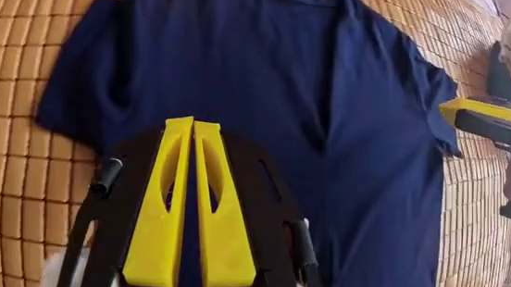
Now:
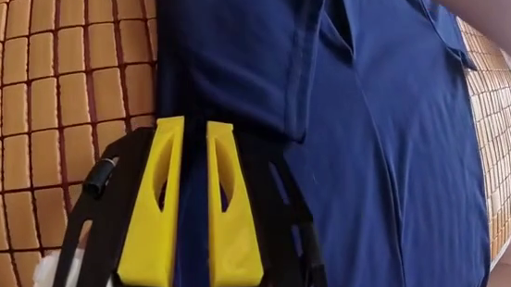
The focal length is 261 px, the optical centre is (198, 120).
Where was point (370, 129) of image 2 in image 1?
[323, 209]
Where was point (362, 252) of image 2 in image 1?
out of view
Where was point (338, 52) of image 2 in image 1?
[312, 139]
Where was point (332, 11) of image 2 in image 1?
[319, 96]
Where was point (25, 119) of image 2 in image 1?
[43, 153]
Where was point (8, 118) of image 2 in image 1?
[30, 149]
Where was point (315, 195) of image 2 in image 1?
hidden
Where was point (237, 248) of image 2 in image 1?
moved
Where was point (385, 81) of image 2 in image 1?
[353, 167]
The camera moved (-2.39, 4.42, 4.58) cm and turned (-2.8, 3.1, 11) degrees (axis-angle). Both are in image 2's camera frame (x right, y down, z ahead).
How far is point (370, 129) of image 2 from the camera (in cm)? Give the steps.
Same point in image 1: (323, 209)
Lens distortion: too large to triangulate
Estimated depth ≈ 19.6 cm
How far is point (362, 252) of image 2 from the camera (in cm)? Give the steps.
Same point in image 1: out of view, so can't triangulate
Estimated depth ≈ 16.6 cm
